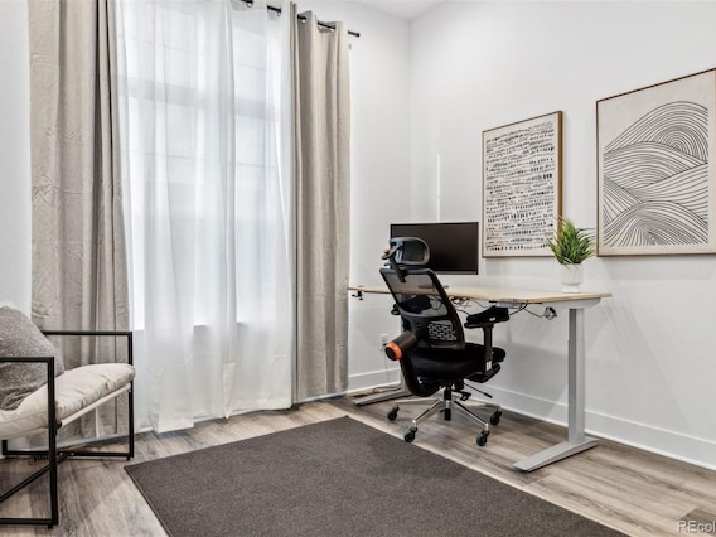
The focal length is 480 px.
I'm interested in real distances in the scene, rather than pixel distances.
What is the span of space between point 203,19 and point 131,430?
2.54m

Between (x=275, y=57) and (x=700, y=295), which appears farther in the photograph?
(x=275, y=57)

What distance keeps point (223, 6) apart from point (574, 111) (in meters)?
2.36

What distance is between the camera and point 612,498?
2123mm

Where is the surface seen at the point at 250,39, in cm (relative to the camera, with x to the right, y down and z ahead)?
(-74, -157, 331)

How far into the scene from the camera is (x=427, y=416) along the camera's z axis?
9.60 feet

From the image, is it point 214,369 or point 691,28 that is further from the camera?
point 214,369

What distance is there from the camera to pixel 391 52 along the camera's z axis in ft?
13.6

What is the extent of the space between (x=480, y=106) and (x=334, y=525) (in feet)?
9.89

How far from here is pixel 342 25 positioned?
3677 millimetres

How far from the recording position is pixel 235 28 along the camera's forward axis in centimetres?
327

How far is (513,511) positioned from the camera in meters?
1.99

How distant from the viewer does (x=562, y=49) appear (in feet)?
10.2

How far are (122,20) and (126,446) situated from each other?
96.5 inches

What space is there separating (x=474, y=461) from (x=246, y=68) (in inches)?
112

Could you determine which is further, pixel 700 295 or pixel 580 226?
pixel 580 226

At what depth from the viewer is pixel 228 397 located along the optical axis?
3201mm

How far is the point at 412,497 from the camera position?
6.98ft

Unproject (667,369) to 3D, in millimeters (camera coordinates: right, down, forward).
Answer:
(1673, 548, 2622)

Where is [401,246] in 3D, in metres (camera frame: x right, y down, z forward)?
(0.25, -0.13, 2.81)

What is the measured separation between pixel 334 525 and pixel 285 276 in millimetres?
1815
